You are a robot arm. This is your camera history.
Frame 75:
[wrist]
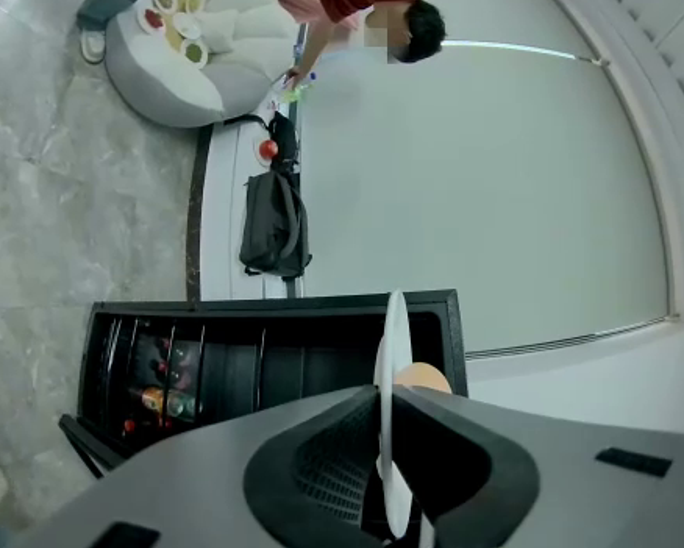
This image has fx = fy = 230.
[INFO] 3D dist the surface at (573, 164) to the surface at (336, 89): 1344 millimetres.
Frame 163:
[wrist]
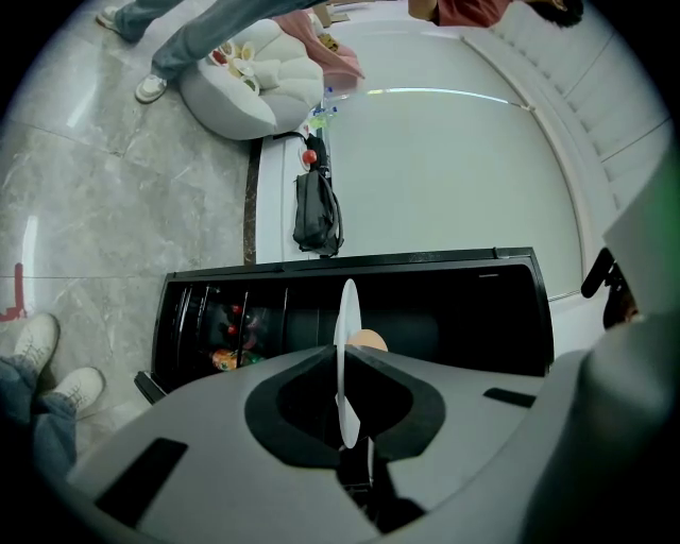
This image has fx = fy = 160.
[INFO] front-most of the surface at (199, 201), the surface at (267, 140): The surface at (199, 201).
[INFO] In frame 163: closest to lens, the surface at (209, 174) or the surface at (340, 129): The surface at (209, 174).
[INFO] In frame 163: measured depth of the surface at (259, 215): 829 millimetres.
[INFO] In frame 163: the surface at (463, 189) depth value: 779 millimetres.
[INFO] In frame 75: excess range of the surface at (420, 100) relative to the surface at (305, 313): 614 millimetres.
